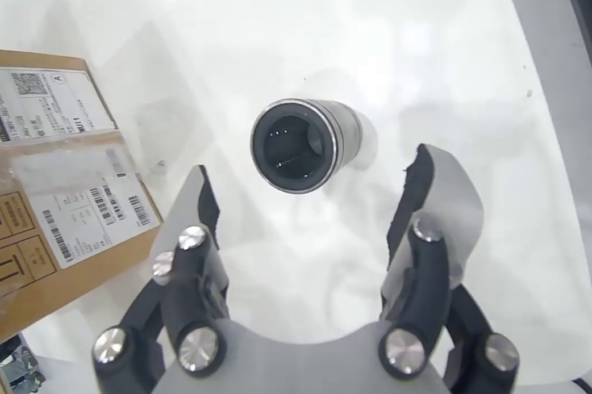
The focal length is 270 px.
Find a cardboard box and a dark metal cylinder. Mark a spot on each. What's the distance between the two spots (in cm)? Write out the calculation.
Cardboard box: pixel (58, 212), depth: about 21.6 cm
Dark metal cylinder: pixel (303, 142), depth: about 18.5 cm
Gap across the image: about 21.1 cm
Depth gap = 21.6 - 18.5 = 3.1 cm
Distance = sqrt(gap across the image^2 + depth gap^2) = sqrt(21.1^2 + 3.1^2) = 21.3 cm
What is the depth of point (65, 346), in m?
0.473
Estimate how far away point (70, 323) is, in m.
0.440
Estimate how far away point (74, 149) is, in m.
0.248
